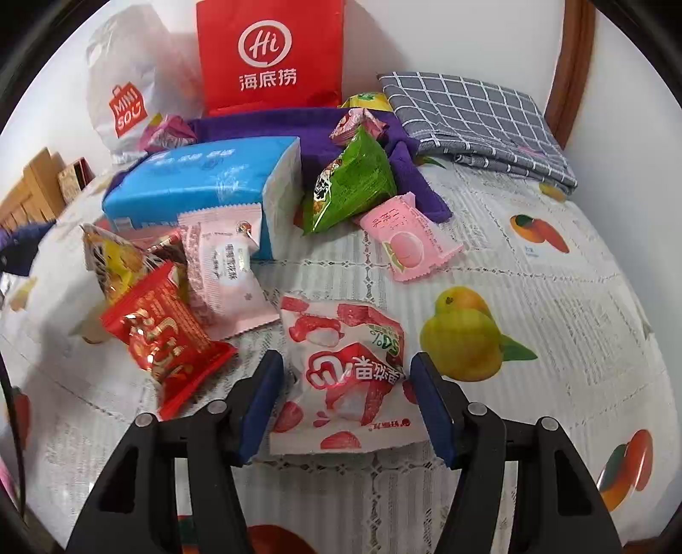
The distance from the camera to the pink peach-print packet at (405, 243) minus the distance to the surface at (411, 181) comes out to -3.5 cm.
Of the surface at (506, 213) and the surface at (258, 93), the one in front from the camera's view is the surface at (506, 213).
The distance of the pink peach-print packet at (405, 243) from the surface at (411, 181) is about 7.1 cm.
